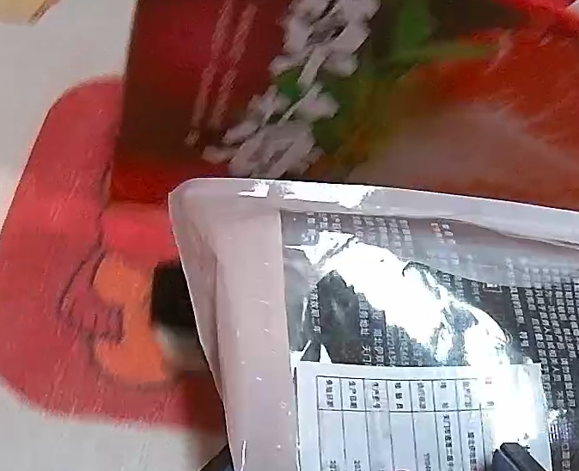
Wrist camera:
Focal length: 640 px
Query: Camera-to-pixel <61, 17> range?
Result: ~33.5 cm
Query: Okay, pixel <122, 224> versus pixel <448, 374>: which one's closer to the camera?
Result: Pixel <448, 374>
Query: From where this photo was taken, how far away is pixel <54, 11>?
Result: ~33.6 cm
Query: How much distance separates the camera from pixel <385, 37>?
Result: ~20.3 cm
